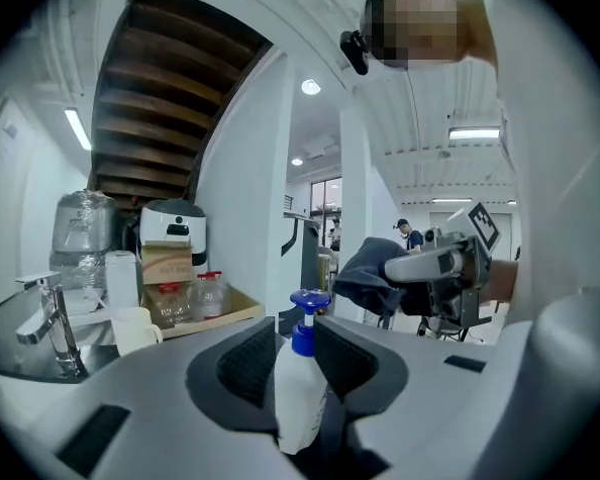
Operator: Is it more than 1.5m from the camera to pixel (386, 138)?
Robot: Yes
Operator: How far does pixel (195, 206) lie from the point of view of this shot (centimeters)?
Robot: About 109.3cm.
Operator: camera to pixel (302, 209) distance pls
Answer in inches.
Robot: Pixel (302, 209) sits about 262.3in away.
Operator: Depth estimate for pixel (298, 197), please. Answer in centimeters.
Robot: About 654.9cm.
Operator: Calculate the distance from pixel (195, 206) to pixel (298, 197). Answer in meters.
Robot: I'd say 5.738m.
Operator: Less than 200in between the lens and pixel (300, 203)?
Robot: No
